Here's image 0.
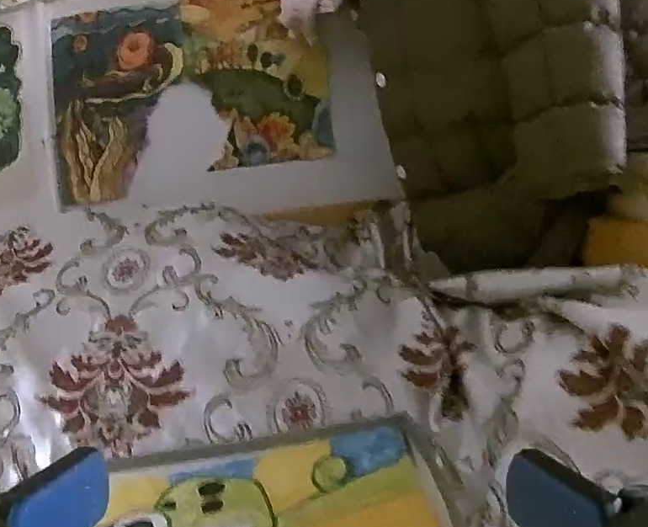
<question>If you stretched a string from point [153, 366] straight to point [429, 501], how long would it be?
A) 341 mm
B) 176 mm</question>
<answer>A</answer>
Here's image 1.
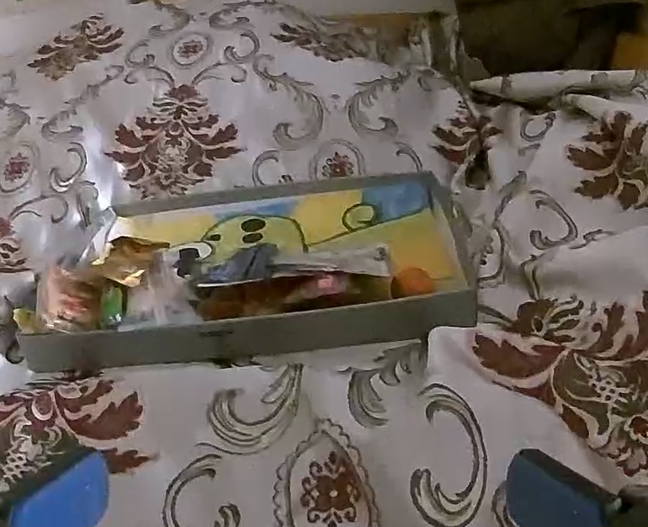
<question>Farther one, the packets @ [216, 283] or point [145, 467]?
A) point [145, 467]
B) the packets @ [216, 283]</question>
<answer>B</answer>
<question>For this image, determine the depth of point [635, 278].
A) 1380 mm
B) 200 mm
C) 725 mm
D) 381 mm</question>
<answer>D</answer>
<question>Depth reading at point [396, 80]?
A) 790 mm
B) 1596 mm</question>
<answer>A</answer>
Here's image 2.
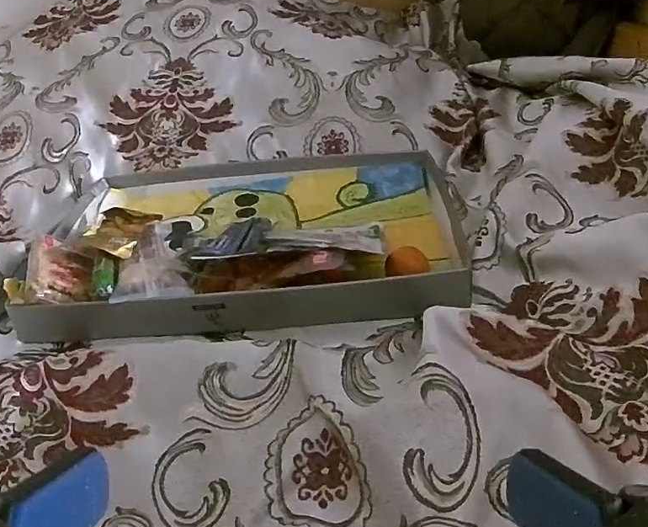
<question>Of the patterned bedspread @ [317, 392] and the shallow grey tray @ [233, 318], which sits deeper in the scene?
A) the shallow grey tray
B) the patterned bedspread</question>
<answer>A</answer>
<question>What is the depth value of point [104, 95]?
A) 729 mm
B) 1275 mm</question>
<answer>A</answer>
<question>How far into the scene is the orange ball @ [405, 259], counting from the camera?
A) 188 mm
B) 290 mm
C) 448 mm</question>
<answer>C</answer>
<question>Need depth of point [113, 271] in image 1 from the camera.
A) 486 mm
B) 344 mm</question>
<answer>A</answer>
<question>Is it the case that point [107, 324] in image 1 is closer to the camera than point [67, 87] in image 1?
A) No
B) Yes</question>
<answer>B</answer>
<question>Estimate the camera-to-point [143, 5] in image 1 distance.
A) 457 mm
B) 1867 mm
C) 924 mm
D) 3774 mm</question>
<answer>C</answer>
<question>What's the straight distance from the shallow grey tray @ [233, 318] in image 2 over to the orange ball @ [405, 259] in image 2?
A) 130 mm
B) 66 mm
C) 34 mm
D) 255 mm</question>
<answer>A</answer>
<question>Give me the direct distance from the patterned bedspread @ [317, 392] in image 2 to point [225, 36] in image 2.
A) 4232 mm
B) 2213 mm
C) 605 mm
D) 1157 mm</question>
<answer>C</answer>
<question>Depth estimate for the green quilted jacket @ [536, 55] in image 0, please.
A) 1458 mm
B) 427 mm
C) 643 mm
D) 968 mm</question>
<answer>C</answer>
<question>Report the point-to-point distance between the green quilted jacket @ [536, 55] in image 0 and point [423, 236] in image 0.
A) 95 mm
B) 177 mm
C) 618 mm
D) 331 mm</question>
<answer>D</answer>
